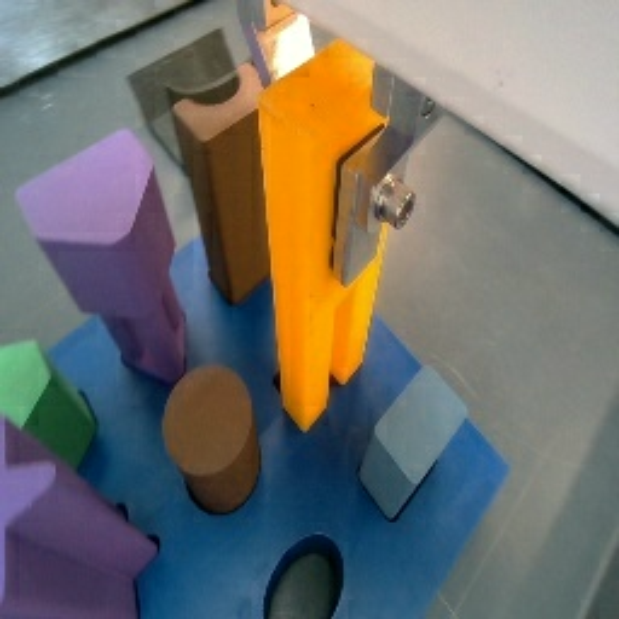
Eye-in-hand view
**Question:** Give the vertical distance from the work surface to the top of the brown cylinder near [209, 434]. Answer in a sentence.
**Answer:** It reaches 0.099 m.

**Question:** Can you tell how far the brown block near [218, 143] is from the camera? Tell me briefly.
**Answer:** Depth: 0.183 m.

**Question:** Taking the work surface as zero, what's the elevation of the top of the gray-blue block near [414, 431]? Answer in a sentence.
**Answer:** It reaches 0.100 m.

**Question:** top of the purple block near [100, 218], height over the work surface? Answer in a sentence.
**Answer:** It reaches 0.150 m.

